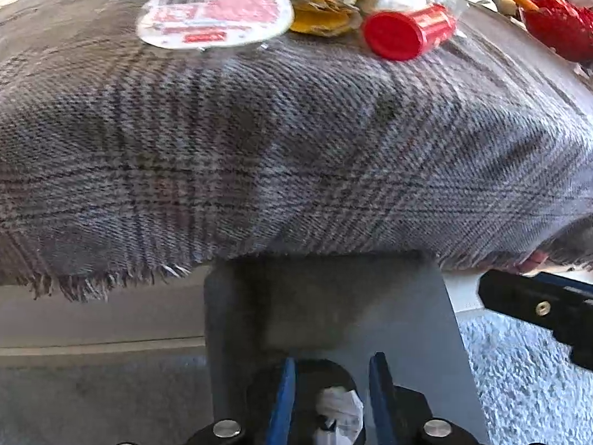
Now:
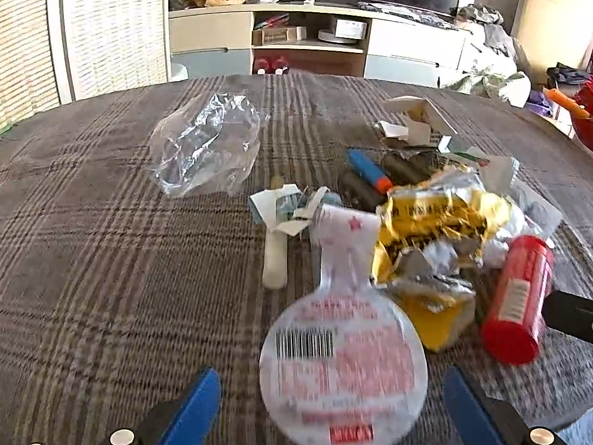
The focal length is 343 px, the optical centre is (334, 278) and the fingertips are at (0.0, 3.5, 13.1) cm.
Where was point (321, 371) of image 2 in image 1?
[191, 9]
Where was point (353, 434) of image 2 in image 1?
[207, 37]
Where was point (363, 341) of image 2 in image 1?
out of view
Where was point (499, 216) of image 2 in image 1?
out of view
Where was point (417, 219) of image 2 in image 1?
out of view
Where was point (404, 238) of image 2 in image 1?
out of view
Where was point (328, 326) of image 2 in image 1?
out of view
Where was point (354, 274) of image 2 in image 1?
out of view
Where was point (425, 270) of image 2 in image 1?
out of view
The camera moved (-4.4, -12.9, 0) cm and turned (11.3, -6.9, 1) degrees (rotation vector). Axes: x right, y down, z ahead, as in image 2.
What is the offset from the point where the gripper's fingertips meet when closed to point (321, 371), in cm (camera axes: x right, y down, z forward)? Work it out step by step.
Match in image 1: (191, 9)
Lens distortion: too large to triangulate
Depth ≈ 13.1 cm
Right of the camera = (x - centre x) · depth / focal length = (321 - 334) · 13.1 / 343 = -0.5 cm
Down from the camera = (y - centre y) · depth / focal length = (371 - 278) · 13.1 / 343 = 3.6 cm
From the fingertips = (right, down, depth) - fingertips = (-0.5, 3.6, 13.1) - (0.0, 3.5, 13.1) = (-0.5, 0.1, 0.0) cm
Would closing now pinch that exact spot? yes
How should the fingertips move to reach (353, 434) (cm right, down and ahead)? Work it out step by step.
Match in image 1: (207, 37)
Lens distortion: too large to triangulate
Depth ≈ 12.2 cm
Right of the camera ≈ 0.7 cm
Down from the camera ≈ 6.0 cm
From the fingertips = (right, down, depth) - fingertips = (0.7, 6.0, 12.2) - (0.0, 3.5, 13.1) = (0.7, 2.5, -0.9) cm
Would closing now pinch that exact spot? no
